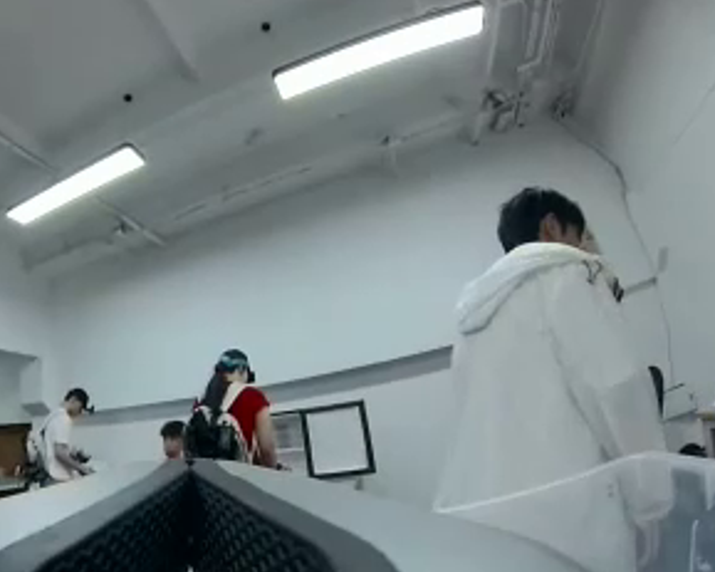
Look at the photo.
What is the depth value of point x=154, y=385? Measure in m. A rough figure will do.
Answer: 2.88 m.
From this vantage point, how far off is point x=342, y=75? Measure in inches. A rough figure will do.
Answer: 74 in.
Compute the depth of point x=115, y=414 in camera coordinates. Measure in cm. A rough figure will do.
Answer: 286 cm.
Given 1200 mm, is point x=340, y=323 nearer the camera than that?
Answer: No.
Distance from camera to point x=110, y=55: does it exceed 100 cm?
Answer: Yes.
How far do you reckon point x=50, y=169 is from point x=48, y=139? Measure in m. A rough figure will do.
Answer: 0.29 m.
